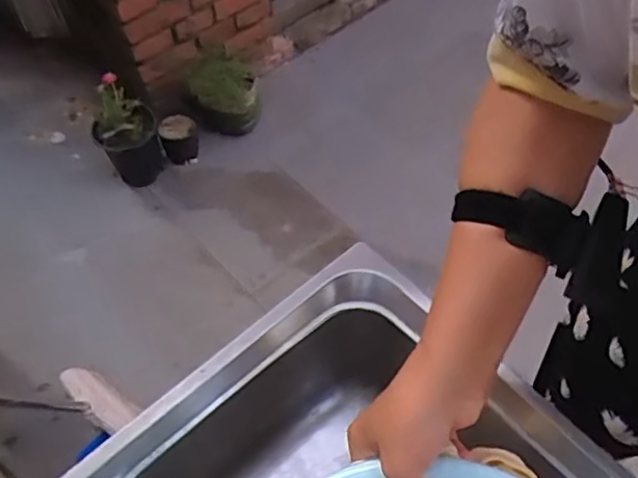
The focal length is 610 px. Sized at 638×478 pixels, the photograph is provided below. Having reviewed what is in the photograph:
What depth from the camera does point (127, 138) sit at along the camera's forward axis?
155.0 centimetres

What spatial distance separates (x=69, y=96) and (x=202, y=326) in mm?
947

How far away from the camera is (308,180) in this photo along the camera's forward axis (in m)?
1.740

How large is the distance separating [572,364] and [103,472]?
1.653 ft

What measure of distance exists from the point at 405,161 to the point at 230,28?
0.666 m

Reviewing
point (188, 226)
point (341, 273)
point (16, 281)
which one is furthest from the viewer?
point (188, 226)

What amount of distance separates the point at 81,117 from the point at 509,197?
174.9 centimetres

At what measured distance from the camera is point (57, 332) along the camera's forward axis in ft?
4.486

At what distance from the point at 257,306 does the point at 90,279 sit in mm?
408

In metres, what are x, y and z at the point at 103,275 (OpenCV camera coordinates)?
(-0.520, 0.089, 1.475)

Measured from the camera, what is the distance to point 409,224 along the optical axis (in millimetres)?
1669

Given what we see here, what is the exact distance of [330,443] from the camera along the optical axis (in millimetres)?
711

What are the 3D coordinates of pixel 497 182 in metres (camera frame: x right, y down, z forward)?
(0.111, -0.035, 0.382)

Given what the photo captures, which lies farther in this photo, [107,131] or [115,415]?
[107,131]

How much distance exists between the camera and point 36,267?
1.457m

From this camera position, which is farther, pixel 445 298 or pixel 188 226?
pixel 188 226

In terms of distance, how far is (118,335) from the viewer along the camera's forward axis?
1387mm

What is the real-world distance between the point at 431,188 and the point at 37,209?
3.549 feet

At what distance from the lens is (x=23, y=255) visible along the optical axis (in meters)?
1.464

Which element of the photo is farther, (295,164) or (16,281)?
(295,164)

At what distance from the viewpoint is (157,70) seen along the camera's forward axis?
1.624 metres

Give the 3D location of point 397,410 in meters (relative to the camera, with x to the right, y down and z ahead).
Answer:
(0.050, 0.110, 0.390)

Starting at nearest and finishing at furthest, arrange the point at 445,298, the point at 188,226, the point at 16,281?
the point at 445,298 < the point at 16,281 < the point at 188,226
